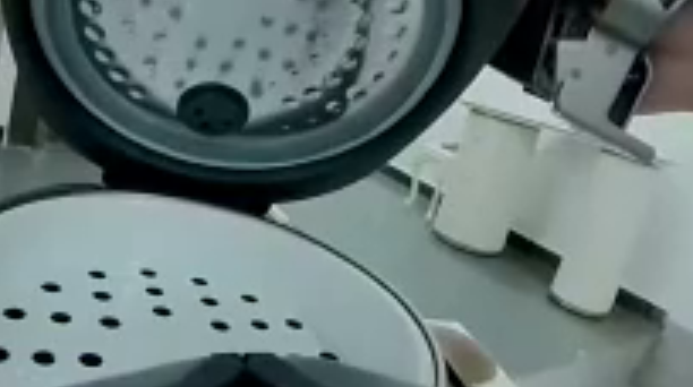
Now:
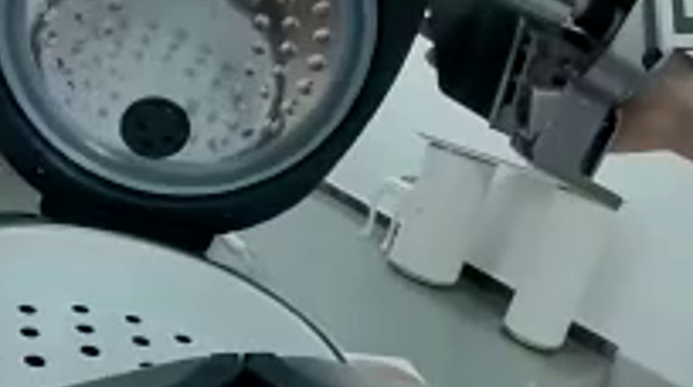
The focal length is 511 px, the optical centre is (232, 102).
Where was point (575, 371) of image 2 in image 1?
[623, 338]
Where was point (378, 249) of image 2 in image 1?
[422, 219]
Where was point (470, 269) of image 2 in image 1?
[515, 237]
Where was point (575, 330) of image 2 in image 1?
[623, 297]
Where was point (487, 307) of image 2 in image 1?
[534, 274]
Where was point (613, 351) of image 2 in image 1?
[661, 317]
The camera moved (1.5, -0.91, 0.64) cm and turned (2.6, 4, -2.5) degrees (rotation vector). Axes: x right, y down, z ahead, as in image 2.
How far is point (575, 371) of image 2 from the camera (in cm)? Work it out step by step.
Same point in image 1: (623, 338)
Lens distortion: too large to triangulate
Depth by eye ≈ 182.1 cm
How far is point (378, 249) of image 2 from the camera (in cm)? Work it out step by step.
Same point in image 1: (422, 219)
Lens distortion: too large to triangulate
Depth by eye ≈ 294.4 cm
